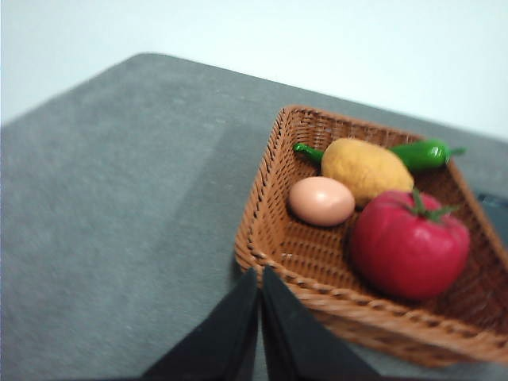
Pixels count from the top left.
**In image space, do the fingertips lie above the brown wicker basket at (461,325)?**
Yes

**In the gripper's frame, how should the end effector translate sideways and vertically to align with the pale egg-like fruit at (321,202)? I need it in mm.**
52 mm to the right; 45 mm down

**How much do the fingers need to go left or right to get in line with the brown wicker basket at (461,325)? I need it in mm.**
110 mm to the right

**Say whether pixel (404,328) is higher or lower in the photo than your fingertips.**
Lower

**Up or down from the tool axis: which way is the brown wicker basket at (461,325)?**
Down

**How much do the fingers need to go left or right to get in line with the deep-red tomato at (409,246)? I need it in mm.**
98 mm to the right

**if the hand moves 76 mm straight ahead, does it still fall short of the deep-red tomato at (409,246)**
Yes

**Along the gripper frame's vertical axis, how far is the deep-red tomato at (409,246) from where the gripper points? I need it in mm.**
47 mm down

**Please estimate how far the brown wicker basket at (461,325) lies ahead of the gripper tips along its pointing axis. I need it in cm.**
Approximately 5.5 cm

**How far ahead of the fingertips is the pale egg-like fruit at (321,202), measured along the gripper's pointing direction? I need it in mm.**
Approximately 179 mm

